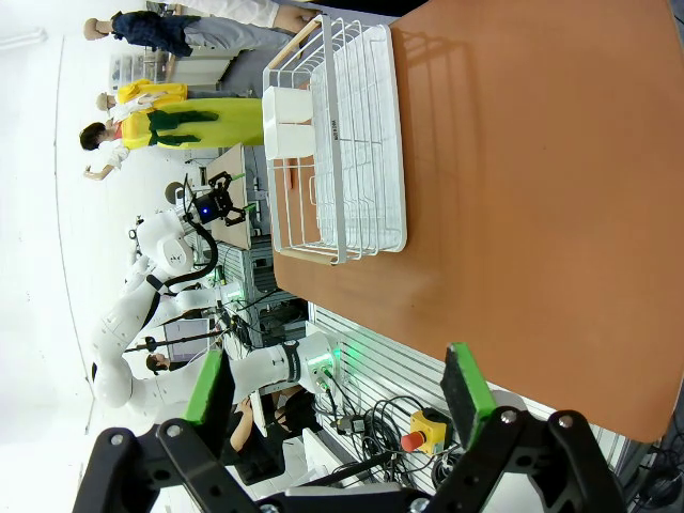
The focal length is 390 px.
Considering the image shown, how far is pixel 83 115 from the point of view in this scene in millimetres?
3181

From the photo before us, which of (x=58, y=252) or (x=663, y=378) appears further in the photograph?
(x=58, y=252)

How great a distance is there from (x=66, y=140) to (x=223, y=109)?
213.2cm

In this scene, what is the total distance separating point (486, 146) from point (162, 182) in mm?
3934

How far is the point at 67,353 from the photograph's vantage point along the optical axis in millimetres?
3276

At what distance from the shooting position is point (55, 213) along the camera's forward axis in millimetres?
3132

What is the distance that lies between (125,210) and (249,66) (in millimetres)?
1917

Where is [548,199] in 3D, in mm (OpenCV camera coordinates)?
(247, -78, 415)

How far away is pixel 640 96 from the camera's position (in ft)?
0.927

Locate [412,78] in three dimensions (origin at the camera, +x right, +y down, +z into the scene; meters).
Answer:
(0.115, -0.308, 0.585)

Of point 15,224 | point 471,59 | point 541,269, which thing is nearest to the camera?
point 541,269

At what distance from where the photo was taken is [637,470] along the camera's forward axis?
41.1 cm

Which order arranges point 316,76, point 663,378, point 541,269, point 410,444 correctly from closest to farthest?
point 663,378 < point 541,269 < point 410,444 < point 316,76

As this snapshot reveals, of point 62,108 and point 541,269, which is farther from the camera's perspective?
point 62,108

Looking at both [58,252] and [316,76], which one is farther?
[58,252]

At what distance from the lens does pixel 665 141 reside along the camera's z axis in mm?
271

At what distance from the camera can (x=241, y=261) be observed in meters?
2.164

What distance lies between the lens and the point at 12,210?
286.2 centimetres

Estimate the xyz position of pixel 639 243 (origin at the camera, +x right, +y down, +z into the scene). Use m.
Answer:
(0.308, -0.022, 0.318)

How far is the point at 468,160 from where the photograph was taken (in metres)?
0.516

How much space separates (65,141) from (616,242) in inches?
171.73

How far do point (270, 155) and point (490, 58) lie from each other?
1.654 feet

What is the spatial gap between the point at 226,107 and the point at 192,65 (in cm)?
153.9
